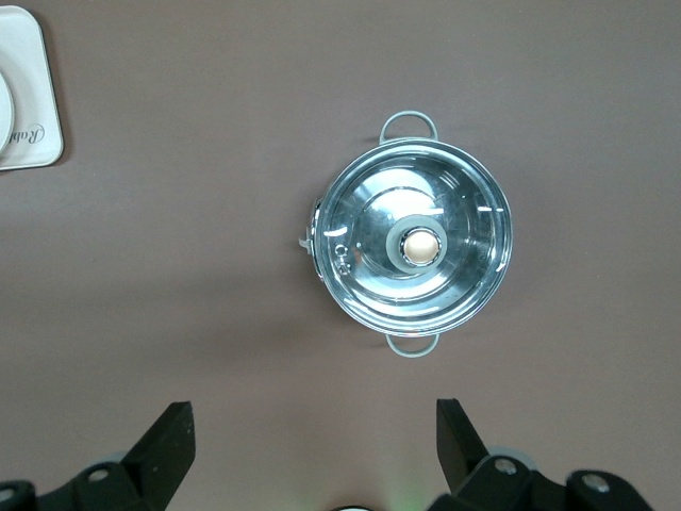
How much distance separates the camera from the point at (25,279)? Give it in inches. Looking through the camera, the point at (25,279) is about 25.2 inches away.
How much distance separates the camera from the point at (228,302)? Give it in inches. Looking through the camera, the point at (228,302) is about 25.4 inches away.
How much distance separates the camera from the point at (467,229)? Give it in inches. Looking through the camera, the point at (467,229) is about 22.3 inches away.
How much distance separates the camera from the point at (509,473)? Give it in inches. Looking through the camera, the point at (509,473) is about 3.9 inches away.
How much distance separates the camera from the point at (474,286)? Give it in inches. Looking through the camera, the point at (474,286) is about 20.9 inches away.
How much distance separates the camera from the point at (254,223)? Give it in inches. Looking through the camera, the point at (254,223) is about 24.7 inches away.
